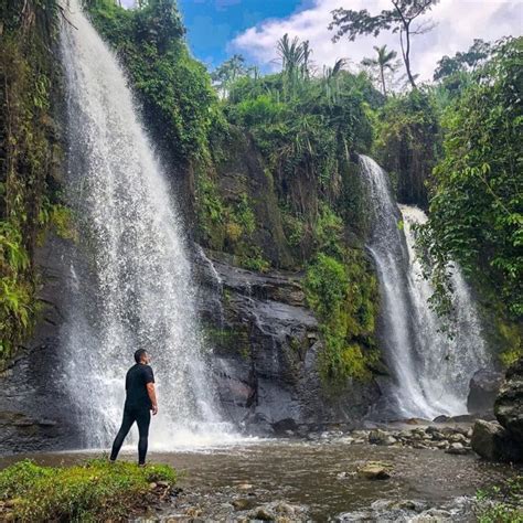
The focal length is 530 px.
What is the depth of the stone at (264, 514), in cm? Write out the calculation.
Edges: (251, 515), (273, 520)
True size ≈ 23.7 cm
Size in pixels = sqrt((273 - 251)^2 + (520 - 515)^2) = 23 px
Distance = focal length * true size / size in pixels = 530 * 23.7 / 23 = 546.1 cm
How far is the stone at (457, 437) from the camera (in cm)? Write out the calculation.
Edges: (450, 437), (466, 439)
True size ≈ 34.7 cm
Size in pixels = sqrt((466 - 450)^2 + (439 - 437)^2) = 16 px
Distance = focal length * true size / size in pixels = 530 * 34.7 / 16 = 1149.4 cm
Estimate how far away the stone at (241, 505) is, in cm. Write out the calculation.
Edges: (231, 504), (254, 501)
True size ≈ 26.4 cm
Size in pixels = sqrt((254 - 231)^2 + (504 - 501)^2) = 23 px
Distance = focal length * true size / size in pixels = 530 * 26.4 / 23 = 608.3 cm
